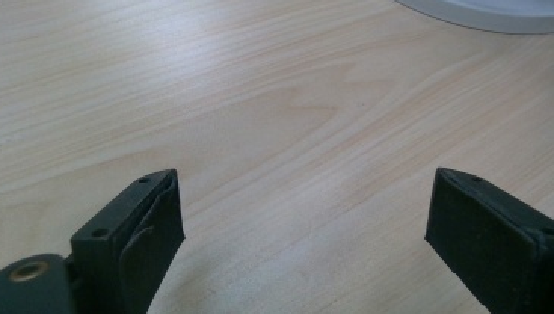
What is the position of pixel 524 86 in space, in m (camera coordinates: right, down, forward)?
(0.140, -0.040, 0.187)

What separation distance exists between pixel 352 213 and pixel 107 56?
14.9 cm

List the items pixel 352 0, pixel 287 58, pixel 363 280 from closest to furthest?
pixel 363 280 → pixel 287 58 → pixel 352 0

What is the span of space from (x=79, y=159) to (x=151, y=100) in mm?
43

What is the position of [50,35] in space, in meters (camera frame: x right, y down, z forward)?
(-0.125, -0.067, 0.179)

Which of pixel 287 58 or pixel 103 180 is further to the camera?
pixel 287 58

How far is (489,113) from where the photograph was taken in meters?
0.173

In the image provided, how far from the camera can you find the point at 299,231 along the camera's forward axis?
0.418 ft

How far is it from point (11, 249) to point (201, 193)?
0.070 m

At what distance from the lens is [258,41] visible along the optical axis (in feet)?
0.623

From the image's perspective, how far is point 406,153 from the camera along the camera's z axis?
6.04 inches

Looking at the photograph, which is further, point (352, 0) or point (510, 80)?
point (352, 0)

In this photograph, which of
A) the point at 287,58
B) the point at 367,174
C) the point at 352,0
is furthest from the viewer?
the point at 352,0

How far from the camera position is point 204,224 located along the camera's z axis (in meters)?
0.126

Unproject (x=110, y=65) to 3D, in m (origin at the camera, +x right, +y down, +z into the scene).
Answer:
(-0.087, -0.048, 0.170)

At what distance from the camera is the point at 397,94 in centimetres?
17.5

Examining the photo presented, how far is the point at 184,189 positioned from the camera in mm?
134

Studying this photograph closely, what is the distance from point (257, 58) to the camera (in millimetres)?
182

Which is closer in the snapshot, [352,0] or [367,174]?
[367,174]

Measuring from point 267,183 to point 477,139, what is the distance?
0.107 m

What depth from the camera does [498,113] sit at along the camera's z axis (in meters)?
0.173

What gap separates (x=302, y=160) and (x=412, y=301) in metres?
0.069
